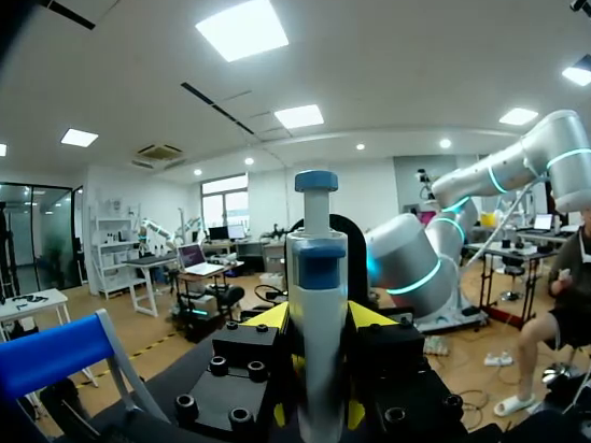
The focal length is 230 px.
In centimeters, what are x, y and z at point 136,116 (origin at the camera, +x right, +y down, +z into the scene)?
(-206.8, -130.4, 216.0)

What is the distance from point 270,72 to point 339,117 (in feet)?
4.98

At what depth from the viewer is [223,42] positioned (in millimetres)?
1337

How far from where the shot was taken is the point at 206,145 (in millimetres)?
3742

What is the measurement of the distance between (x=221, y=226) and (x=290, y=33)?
5194mm

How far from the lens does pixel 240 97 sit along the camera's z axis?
7.732 feet

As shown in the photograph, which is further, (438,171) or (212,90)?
(438,171)

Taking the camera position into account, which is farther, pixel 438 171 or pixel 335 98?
pixel 438 171

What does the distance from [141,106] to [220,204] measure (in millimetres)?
4108

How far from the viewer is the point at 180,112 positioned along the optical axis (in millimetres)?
2398

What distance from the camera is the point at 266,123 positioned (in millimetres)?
3206

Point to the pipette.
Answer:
(317, 316)

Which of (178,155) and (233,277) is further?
(233,277)

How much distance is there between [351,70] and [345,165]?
3.35m

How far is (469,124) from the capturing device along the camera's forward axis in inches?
113.37

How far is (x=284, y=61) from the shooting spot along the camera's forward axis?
70.26 inches

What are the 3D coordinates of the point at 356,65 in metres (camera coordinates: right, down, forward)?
(0.576, -1.573, 1.838)

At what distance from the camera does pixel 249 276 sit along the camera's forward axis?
189.66 inches
